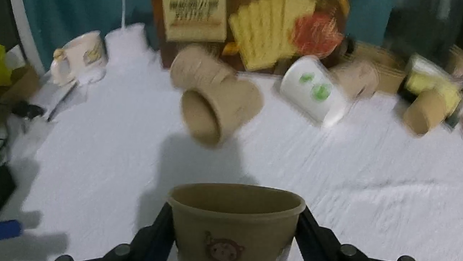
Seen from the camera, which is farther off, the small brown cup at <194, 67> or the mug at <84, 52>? the mug
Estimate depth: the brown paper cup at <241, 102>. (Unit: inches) 10 in
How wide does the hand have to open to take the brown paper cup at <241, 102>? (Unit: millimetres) 57 mm
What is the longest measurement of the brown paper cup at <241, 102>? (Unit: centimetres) 10 cm
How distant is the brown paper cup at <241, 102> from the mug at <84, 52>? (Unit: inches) 15 in
